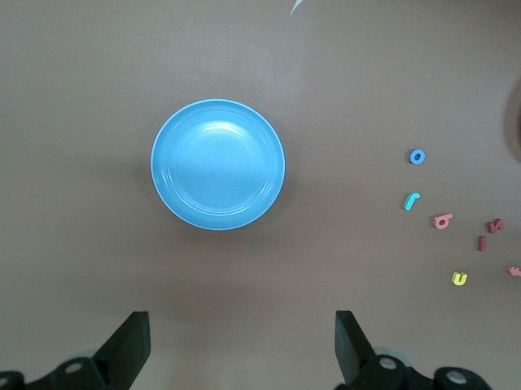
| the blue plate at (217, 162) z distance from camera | 48.4 cm |
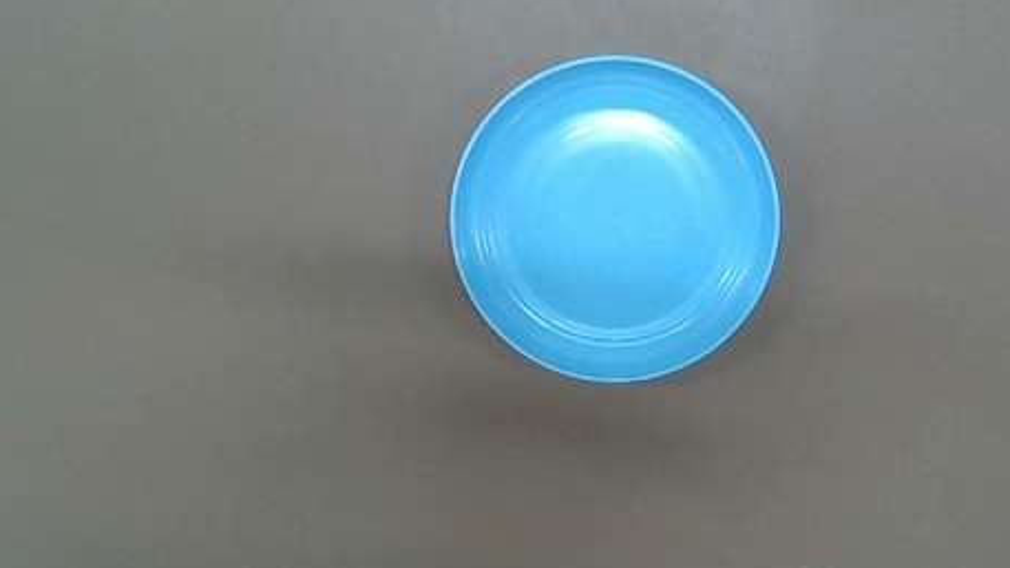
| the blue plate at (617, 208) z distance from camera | 53.0 cm |
